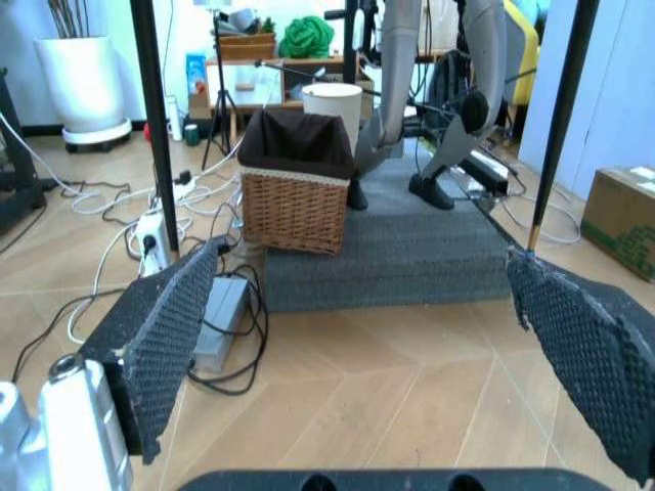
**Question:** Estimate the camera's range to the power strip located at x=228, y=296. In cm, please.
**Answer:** 98.8 cm

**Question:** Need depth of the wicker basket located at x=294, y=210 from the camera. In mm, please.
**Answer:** 957 mm

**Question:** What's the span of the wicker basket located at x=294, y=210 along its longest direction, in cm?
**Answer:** 29.1 cm

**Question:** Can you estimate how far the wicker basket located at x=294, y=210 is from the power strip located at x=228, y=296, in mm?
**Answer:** 277 mm

